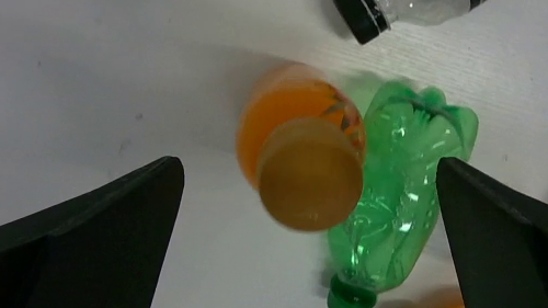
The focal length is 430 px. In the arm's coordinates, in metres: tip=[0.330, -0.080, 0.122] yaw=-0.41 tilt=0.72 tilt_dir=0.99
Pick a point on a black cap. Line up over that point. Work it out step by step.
Black cap: pixel (355, 2)
Where the gripper would land: (308, 165)
Offset right in the picture ≈ 0.033 m
Offset up in the picture ≈ 0.061 m
Picture right, in the arm's axes = (cos(yaw), sin(yaw)) = (cos(-0.41), sin(-0.41)) = (0.917, -0.399)
Picture up, in the arm's axes = (-sin(yaw), cos(yaw)) = (0.399, 0.917)
Move = offset right × picture right + offset up × picture up = 0.033 × (0.917, -0.399) + 0.061 × (0.399, 0.917) = (0.055, 0.043) m
New position = tip + move = (0.330, -0.080) + (0.055, 0.043) = (0.385, -0.037) m
Distance to move = √(0.055² + 0.043²) = 0.070 m
Lined up to begin with (within 0.02 m)? 0.070 ≥ 0.02, so no
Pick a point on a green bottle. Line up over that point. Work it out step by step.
Green bottle: pixel (413, 129)
Where the gripper would land: (308, 165)
Offset right in the picture ≈ 0.060 m
Offset up in the picture ≈ -0.003 m
Picture right, in the arm's axes = (cos(yaw), sin(yaw)) = (cos(-0.41), sin(-0.41)) = (0.917, -0.399)
Picture up, in the arm's axes = (-sin(yaw), cos(yaw)) = (0.399, 0.917)
Move = offset right × picture right + offset up × picture up = 0.060 × (0.917, -0.399) + (-0.003) × (0.399, 0.917) = (0.054, -0.027) m
New position = tip + move = (0.330, -0.080) + (0.054, -0.027) = (0.384, -0.107) m
Distance to move = √(0.054² + (-0.027)²) = 0.060 m
Lined up to begin with (within 0.02 m)? 0.060 ≥ 0.02, so no
